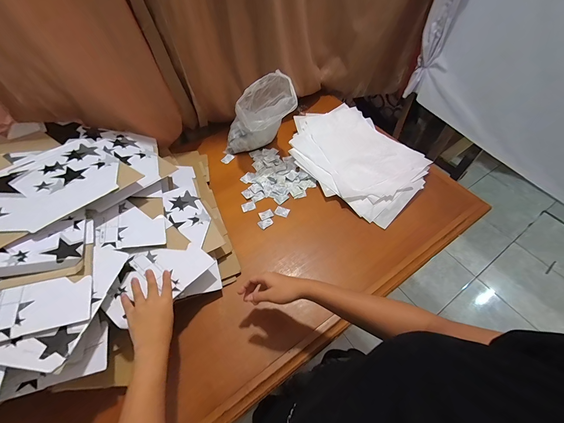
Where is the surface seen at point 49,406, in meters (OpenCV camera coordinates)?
(-0.494, 0.414, 0.540)

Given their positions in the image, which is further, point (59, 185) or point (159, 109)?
point (159, 109)

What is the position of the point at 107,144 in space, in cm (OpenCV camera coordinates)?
(-44.3, -17.1, 64.6)

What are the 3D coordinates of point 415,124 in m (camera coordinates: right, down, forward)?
(0.830, -0.540, 1.586)

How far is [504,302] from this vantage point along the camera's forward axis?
4.468 feet

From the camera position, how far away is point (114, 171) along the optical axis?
0.55 meters

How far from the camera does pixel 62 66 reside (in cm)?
55.2

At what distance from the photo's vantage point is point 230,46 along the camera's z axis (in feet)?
2.40

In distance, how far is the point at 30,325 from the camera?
379 mm

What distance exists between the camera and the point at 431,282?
1.41 meters

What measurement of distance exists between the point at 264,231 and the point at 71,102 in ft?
1.95

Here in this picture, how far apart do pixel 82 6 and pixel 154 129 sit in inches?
12.73

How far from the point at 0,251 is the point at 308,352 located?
0.58 m

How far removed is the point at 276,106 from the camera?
0.71 metres

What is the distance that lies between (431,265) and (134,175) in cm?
153.6

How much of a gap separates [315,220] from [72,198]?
1.831 ft

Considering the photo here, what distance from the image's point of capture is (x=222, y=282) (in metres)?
0.61

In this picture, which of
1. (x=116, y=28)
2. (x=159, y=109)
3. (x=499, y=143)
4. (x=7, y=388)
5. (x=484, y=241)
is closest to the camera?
(x=7, y=388)

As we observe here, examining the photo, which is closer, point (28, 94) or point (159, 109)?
point (28, 94)

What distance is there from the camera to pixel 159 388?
354 millimetres

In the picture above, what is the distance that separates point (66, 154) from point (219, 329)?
1.701 feet

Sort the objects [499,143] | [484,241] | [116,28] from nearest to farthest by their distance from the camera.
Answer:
1. [116,28]
2. [499,143]
3. [484,241]

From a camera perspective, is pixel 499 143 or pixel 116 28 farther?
pixel 499 143
